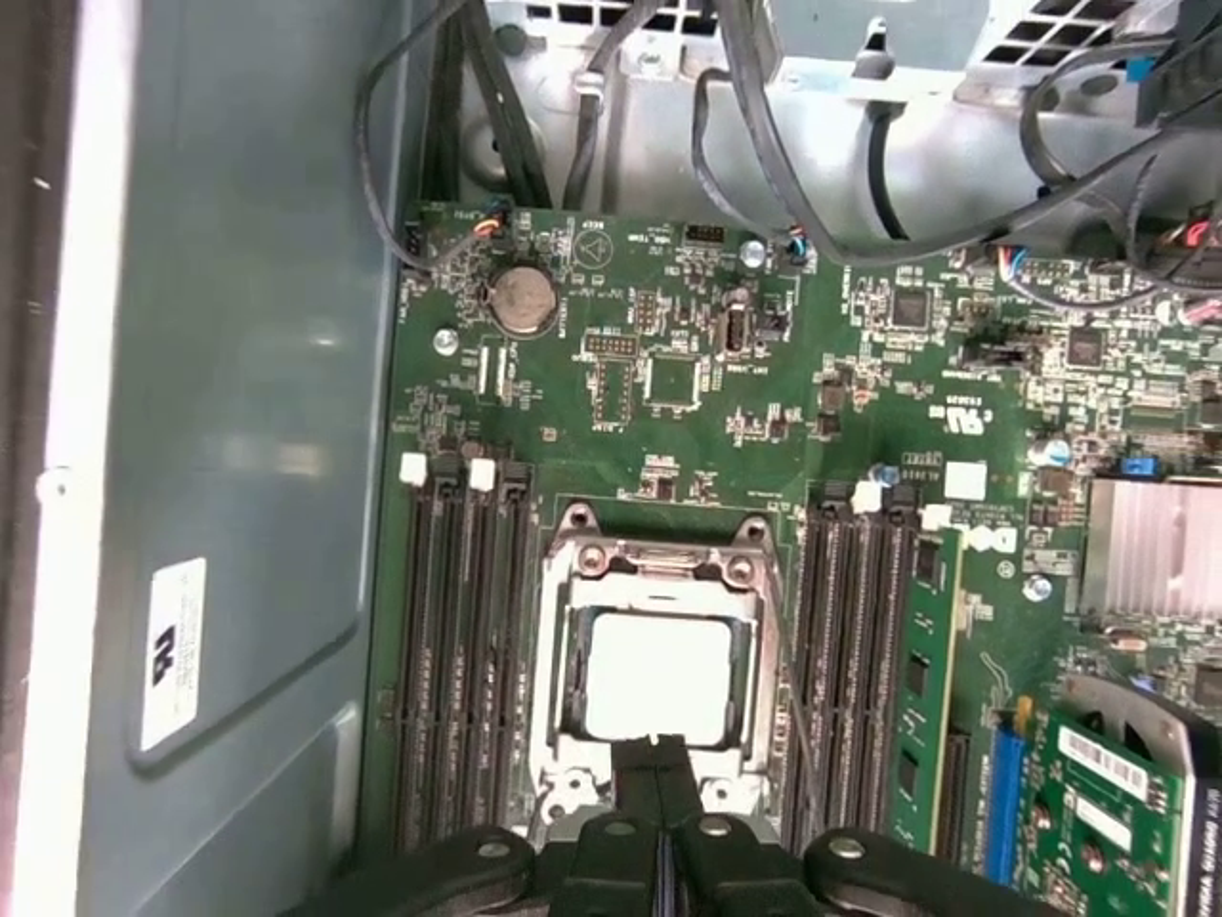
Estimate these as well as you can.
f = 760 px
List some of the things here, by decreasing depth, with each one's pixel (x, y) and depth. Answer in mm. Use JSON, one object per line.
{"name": "black cable", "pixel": [581, 178], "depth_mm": 252}
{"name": "black cable", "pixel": [510, 128], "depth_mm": 246}
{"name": "black cable", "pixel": [881, 117], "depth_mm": 245}
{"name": "black memory slot", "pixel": [888, 612], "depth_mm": 237}
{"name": "green expansion card", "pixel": [850, 537], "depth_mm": 237}
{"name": "black memory slot", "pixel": [512, 539], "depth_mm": 236}
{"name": "blue connector slot", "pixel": [1005, 789], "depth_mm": 235}
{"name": "black memory slot", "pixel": [953, 786], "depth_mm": 234}
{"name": "blue connector slot", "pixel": [1144, 467], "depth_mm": 234}
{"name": "silver heatsink", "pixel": [1154, 549], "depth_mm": 231}
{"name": "black cable", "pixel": [1037, 153], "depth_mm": 228}
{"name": "black cable", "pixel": [419, 33], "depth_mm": 211}
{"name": "black cable", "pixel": [715, 193], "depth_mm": 192}
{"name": "black cable", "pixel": [747, 77], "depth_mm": 170}

